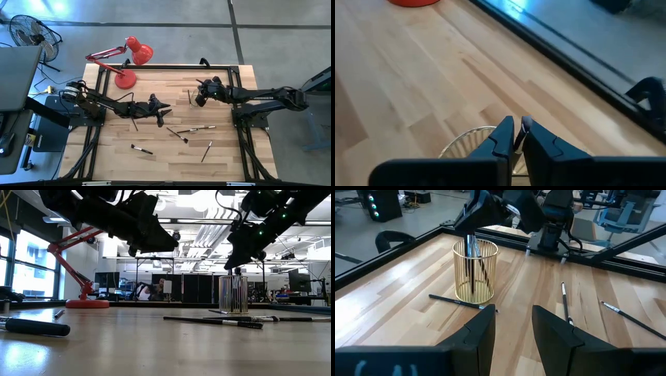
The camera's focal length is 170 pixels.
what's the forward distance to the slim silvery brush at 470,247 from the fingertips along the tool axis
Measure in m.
0.197
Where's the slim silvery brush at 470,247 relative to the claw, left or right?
left
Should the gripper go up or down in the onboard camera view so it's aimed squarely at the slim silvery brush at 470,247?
up
